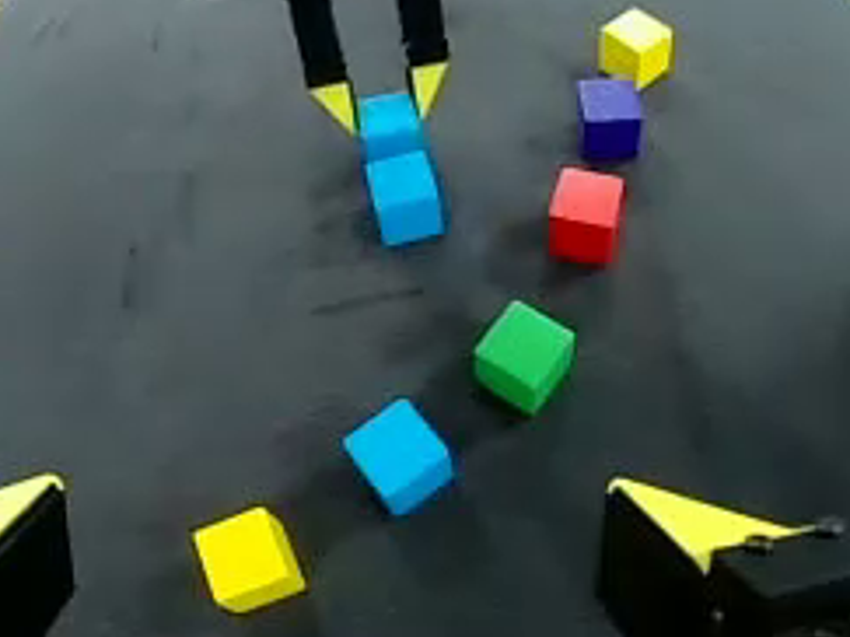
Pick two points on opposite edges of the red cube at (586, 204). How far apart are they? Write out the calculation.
True span ≈ 4.0 cm
Opposite edges: (577, 259), (592, 173)
Apparent span = √((592 - 577)² + (259 - 173)²) = 87 px
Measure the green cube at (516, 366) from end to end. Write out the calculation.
True span ≈ 3.7 cm
Opposite edges: (497, 396), (547, 320)
Apparent span = √((547 - 497)² + (396 - 320)²) = 91 px
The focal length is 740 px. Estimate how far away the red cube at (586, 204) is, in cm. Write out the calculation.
Distance = focal length × true span / apparent span = 740 × 4.0 / 87 = 34.0 cm
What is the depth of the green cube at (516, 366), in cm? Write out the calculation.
Distance = focal length × true span / apparent span = 740 × 3.7 / 91 = 30.1 cm
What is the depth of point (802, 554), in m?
0.067
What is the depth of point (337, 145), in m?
0.414
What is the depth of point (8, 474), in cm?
32.5
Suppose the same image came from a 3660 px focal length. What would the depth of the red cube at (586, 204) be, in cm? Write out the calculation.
Distance = focal length × true span / apparent span = 3660 × 4.0 / 87 = 168.3 cm
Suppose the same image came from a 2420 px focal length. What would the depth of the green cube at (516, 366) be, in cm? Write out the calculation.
Distance = focal length × true span / apparent span = 2420 × 3.7 / 91 = 98.4 cm
